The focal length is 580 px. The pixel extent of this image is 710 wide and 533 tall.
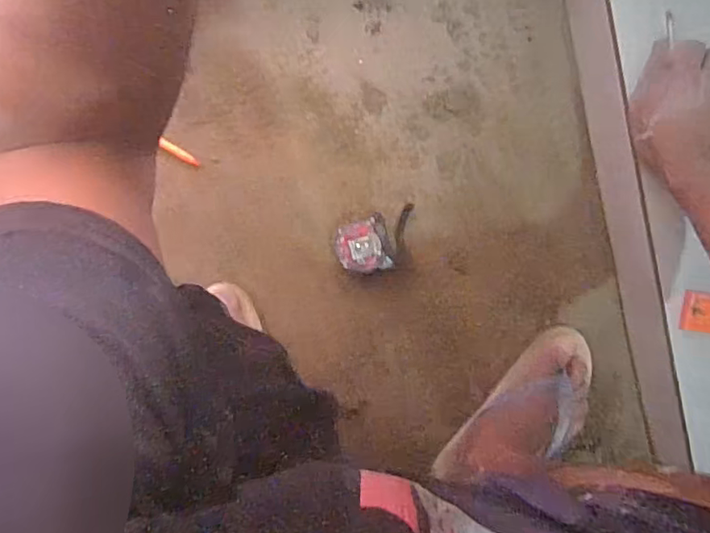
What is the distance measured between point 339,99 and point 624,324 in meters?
0.45

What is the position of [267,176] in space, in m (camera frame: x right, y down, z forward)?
(-0.103, -0.105, 0.674)

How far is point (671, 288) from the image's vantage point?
2.027 ft

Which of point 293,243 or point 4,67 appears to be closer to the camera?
point 4,67

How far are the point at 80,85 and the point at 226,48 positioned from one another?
1.412ft

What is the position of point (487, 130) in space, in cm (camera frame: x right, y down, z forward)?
(15.6, -16.1, 67.2)

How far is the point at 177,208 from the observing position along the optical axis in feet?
2.17

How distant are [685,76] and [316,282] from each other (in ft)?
1.44

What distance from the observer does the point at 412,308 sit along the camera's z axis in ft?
2.31

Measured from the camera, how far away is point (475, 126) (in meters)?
0.67

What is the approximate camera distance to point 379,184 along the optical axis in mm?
673

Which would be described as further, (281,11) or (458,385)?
(458,385)

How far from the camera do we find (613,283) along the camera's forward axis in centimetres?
70.5

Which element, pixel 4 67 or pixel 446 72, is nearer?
pixel 4 67

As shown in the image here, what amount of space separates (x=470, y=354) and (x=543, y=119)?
297 millimetres

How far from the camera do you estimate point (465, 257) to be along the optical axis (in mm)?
696

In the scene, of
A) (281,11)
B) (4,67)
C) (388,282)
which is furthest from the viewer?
(388,282)

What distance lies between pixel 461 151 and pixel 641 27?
0.768 feet

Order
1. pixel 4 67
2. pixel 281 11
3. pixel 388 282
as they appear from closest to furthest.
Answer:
pixel 4 67, pixel 281 11, pixel 388 282

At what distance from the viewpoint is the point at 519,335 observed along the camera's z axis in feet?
2.35

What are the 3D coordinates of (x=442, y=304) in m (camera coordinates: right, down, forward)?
(0.107, 0.046, 0.705)

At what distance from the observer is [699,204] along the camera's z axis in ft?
1.64

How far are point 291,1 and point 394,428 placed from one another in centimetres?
51.6
